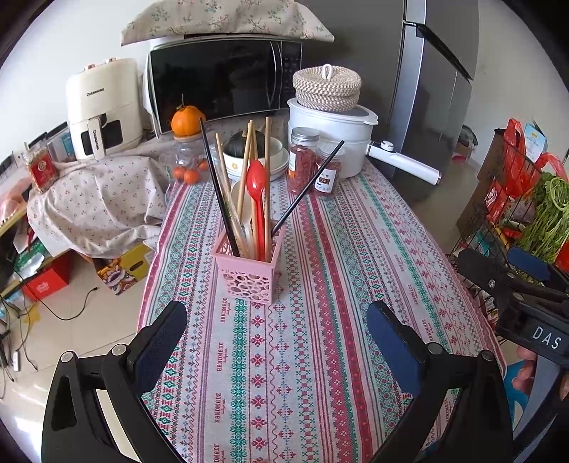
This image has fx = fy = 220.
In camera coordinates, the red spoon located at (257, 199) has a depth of two hundred sixty millimetres.
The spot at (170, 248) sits three hundred seventy-one millimetres from the camera.
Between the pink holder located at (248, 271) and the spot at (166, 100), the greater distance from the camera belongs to the spot at (166, 100).
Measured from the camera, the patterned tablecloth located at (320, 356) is two hundred fifty-six millimetres away.
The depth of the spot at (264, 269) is two hundred forty-six millimetres.
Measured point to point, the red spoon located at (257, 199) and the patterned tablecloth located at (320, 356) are two hundred seventeen millimetres apart.
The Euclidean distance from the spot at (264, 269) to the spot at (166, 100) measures five hundred eight millimetres.
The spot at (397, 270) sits three hundred fifty-five millimetres from the camera.
